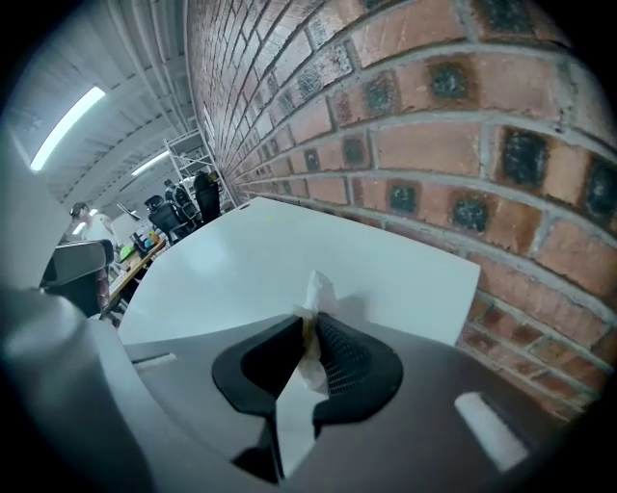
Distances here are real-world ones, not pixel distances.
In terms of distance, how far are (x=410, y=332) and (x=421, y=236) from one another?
0.388 ft

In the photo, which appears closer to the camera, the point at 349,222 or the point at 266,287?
the point at 266,287

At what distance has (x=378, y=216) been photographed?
20.3cm

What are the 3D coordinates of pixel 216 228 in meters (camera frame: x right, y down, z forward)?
(-0.348, -0.054, 0.476)

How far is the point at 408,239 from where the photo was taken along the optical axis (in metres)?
0.17

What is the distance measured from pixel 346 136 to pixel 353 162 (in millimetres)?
37

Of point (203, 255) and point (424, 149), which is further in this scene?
point (203, 255)

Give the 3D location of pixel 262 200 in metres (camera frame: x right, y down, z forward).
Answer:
(-0.203, -0.178, 0.575)

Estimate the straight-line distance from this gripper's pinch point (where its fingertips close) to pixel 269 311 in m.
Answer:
0.06

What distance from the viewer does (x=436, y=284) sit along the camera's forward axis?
11.1 centimetres

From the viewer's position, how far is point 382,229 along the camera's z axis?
20.8 cm

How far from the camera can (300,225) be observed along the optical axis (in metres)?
0.28

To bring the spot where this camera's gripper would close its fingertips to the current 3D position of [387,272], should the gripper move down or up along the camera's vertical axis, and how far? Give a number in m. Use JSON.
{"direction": "up", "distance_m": 0.023}

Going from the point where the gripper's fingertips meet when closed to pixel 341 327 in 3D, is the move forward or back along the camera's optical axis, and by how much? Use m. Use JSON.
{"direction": "back", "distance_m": 0.026}

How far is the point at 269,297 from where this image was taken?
162 mm

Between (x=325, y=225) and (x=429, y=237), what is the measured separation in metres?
0.16

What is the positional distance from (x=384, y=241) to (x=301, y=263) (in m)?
0.11

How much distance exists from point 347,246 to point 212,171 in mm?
2731

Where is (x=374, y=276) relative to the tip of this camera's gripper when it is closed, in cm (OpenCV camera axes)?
(7.3, -1.8, 3.7)

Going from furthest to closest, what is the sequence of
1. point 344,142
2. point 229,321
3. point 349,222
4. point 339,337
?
point 349,222, point 344,142, point 229,321, point 339,337

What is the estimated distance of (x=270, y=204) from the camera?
0.49 metres

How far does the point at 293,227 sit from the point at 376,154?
0.19m

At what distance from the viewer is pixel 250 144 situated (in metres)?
0.45

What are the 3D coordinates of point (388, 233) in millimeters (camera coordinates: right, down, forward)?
(108, -14, 189)

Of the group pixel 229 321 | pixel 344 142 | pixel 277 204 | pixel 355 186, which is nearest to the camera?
pixel 229 321

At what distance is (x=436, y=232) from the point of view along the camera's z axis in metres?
0.14

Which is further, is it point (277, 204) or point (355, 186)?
point (277, 204)
